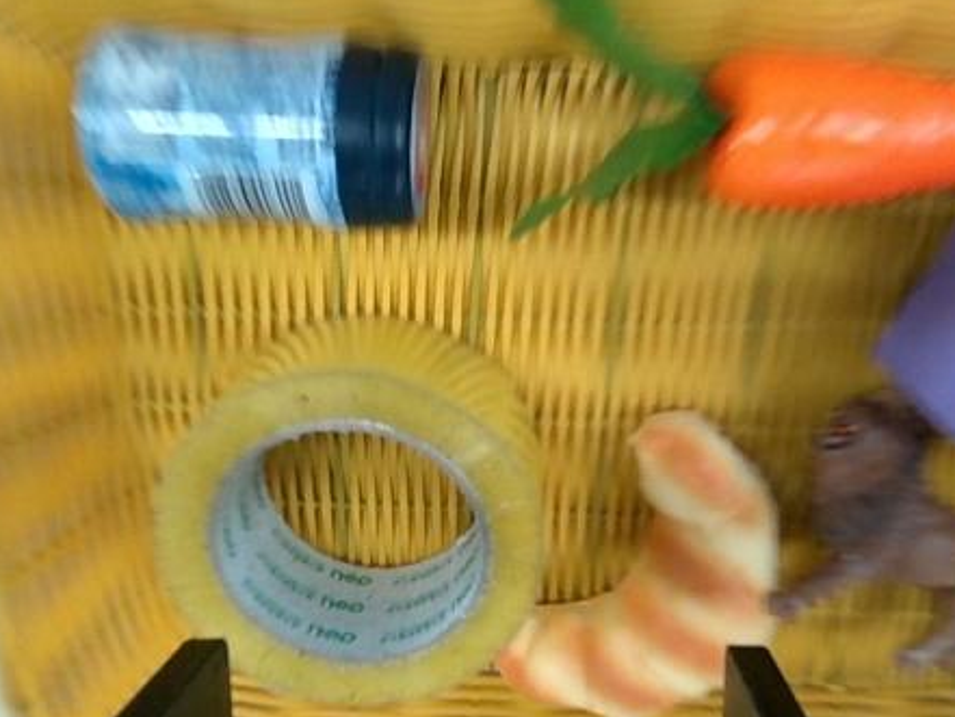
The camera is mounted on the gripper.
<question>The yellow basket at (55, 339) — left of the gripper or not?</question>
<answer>Yep</answer>
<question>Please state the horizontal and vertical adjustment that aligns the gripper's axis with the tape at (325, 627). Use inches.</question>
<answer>To line the gripper up with the tape at (325, 627) in its own frame, it should move 2.2 in to the left and 1.4 in down.</answer>
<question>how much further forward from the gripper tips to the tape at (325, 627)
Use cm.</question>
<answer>That'd be 9.7 cm.</answer>
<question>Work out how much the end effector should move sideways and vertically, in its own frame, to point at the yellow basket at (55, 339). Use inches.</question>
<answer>Go 5.4 in to the left and 2.2 in up.</answer>
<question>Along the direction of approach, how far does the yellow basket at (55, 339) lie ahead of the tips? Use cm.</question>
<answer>Around 10.0 cm forward.</answer>
